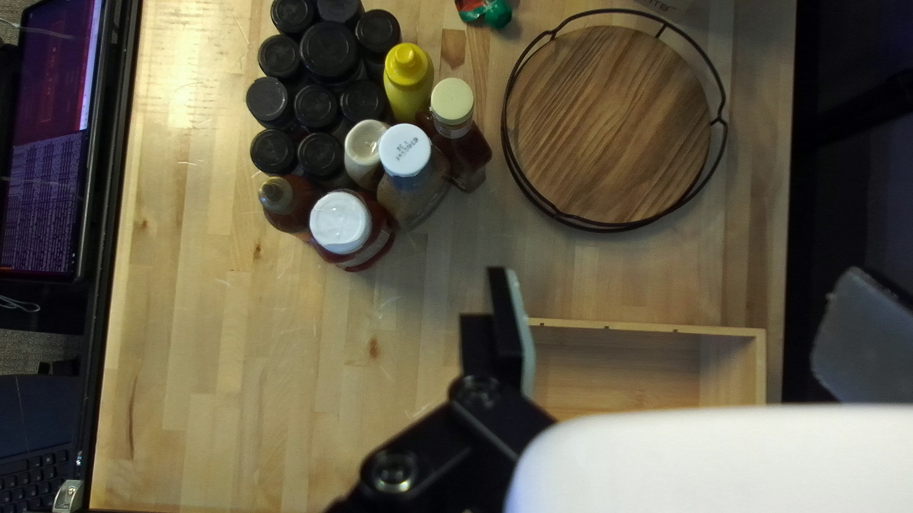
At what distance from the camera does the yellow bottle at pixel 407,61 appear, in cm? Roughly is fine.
50 cm.
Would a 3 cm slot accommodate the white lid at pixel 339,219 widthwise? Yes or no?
No.
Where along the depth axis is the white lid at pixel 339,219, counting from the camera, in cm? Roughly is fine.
49 cm.
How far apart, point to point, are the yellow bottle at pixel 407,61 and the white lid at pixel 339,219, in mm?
153 mm.
